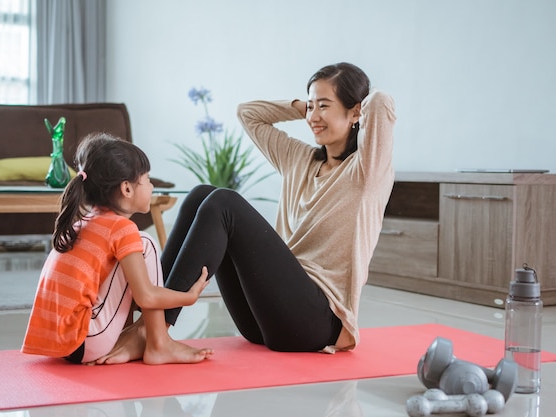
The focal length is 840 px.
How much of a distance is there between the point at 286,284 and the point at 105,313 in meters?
0.43

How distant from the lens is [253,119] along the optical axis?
2.41 m

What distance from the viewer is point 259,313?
207 cm

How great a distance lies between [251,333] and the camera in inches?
90.7

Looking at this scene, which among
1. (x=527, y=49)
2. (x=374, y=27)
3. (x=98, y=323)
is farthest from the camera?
(x=374, y=27)

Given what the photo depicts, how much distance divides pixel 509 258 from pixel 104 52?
18.3 ft

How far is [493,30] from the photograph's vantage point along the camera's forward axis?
389 centimetres

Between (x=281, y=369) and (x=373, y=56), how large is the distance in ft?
9.67

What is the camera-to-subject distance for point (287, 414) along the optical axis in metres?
1.62

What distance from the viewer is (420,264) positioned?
3739 mm

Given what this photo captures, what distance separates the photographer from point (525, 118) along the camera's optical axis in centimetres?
372

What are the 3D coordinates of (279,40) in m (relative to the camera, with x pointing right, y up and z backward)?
(0.01, 1.12, -5.59)

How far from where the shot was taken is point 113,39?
310 inches

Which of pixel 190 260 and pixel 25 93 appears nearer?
pixel 190 260

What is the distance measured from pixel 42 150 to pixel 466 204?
286cm

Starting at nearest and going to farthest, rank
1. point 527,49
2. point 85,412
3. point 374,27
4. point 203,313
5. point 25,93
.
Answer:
point 85,412 < point 203,313 < point 527,49 < point 374,27 < point 25,93

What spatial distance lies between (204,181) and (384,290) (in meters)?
2.65

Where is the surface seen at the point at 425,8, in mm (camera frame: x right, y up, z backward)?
(756, 1025, -4289)

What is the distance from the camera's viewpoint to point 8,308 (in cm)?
309

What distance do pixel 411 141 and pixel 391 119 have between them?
2432 mm

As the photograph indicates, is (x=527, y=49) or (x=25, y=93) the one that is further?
(x=25, y=93)

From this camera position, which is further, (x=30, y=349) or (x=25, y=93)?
(x=25, y=93)

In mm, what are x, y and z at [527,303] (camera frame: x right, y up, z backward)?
(533, -203, -1788)
